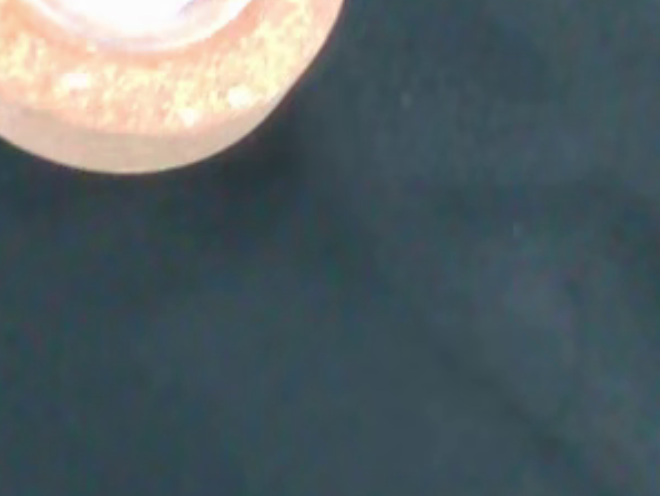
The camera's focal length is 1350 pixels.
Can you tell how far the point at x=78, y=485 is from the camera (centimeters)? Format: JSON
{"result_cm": 24.7}
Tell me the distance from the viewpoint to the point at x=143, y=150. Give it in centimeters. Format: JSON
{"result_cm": 24.6}
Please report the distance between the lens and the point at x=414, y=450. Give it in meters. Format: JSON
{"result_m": 0.266}
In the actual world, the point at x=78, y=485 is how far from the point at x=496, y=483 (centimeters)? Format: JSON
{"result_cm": 8.2}
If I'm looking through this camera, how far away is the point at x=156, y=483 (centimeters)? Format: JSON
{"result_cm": 25.1}
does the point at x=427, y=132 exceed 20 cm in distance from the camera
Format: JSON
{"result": true}
